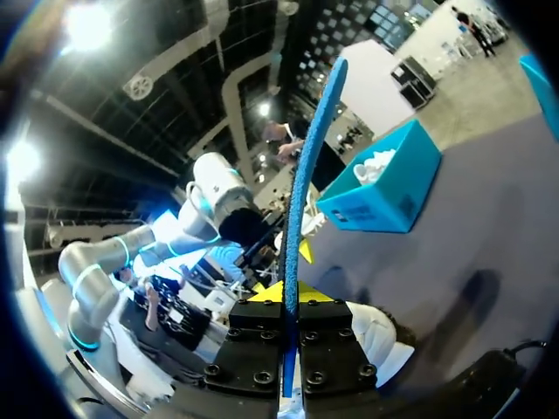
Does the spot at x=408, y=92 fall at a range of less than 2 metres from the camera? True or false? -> False.
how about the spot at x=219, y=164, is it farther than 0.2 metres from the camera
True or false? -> True.
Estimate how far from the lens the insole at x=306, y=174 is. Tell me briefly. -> The depth is 0.08 metres.
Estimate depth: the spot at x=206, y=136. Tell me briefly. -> 5.35 metres.
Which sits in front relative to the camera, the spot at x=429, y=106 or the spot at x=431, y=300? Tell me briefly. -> The spot at x=431, y=300 is nearer the lens.
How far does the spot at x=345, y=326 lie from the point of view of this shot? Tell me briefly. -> Depth: 0.07 metres.
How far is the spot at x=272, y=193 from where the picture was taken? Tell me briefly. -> Somewhere near 7.28 metres.
